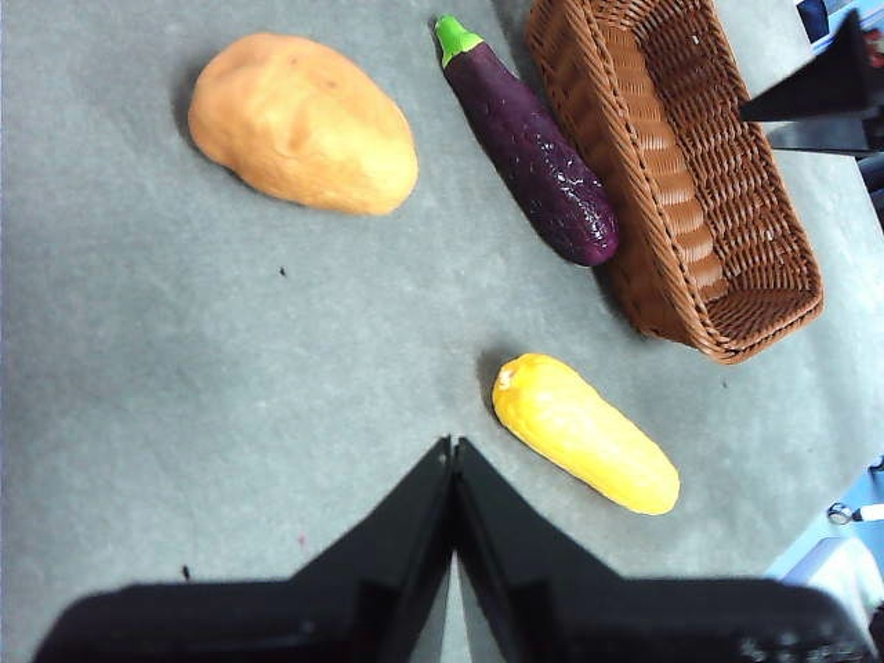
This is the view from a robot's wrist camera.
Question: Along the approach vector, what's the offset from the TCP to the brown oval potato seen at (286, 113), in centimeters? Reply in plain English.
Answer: Looking down the gripper's axis, the fingertips are behind the brown oval potato seen at (286, 113) by 13.0 cm.

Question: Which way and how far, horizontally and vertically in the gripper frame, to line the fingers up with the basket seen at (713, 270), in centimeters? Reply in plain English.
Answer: To center the basket seen at (713, 270) on the tool axis, the gripper moves 19.8 cm right and 5.1 cm down.

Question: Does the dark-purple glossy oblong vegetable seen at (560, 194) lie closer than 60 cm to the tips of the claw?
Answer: yep

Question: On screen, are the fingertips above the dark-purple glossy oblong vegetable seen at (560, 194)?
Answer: Nope.

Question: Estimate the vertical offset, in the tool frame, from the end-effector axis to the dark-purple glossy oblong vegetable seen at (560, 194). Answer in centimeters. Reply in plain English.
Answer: For the arm to point straight at the dark-purple glossy oblong vegetable seen at (560, 194), its up/down shift in the gripper's own frame is 2.2 cm up.

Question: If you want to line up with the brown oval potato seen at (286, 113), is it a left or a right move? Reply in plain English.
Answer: Horizontally, the brown oval potato seen at (286, 113) is offset from the gripper to the left.

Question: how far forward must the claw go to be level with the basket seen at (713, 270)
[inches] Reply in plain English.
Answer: The forward distance from the fingertips along the gripper's pointing direction to the basket seen at (713, 270) is 13.7 in.

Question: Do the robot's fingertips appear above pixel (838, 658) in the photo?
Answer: Yep.

